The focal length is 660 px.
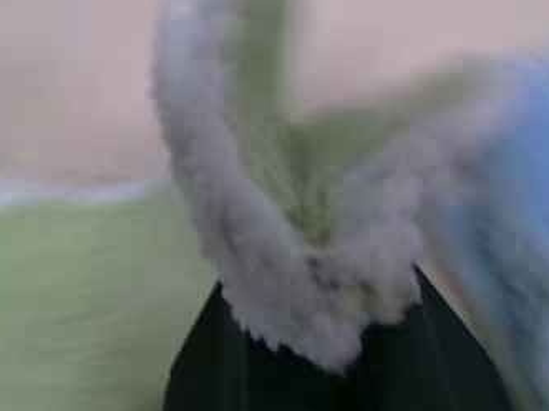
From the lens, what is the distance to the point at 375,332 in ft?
0.215

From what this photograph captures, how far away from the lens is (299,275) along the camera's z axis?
2.63 inches

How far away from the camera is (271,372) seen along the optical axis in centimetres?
6.2

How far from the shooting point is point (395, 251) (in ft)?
0.228

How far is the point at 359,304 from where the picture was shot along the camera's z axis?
0.220ft

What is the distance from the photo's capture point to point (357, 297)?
67mm

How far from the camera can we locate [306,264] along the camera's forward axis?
6.7 centimetres
